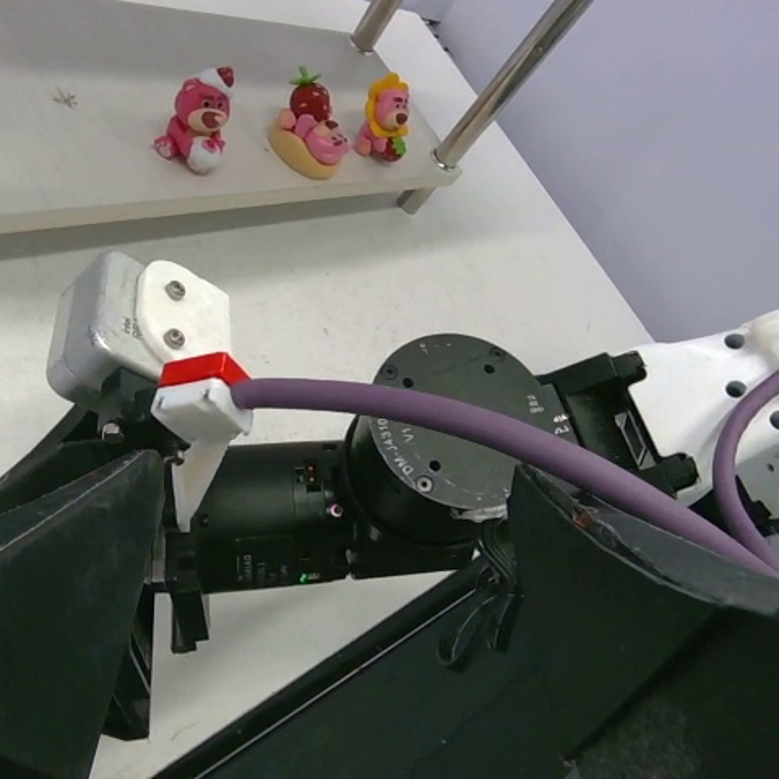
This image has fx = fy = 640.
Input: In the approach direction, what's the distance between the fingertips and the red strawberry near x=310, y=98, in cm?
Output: 39.3cm in the pointing direction.
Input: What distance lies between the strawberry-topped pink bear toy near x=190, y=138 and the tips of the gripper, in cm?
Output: 34.9cm, roughly.
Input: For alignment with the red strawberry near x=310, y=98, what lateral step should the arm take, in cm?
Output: From here, 3.4cm to the left.
